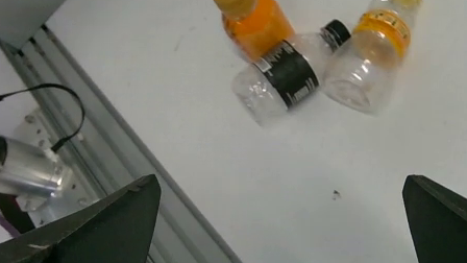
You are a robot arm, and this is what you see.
To bring the orange bottle seen at 255,23 toward the yellow-capped bottle seen at 360,71, should the gripper drag it leftward in the image? no
Mirror the photo across its vertical centre line. From the yellow-capped bottle seen at 360,71, which way is the orange bottle seen at 255,23 now, left or right? right
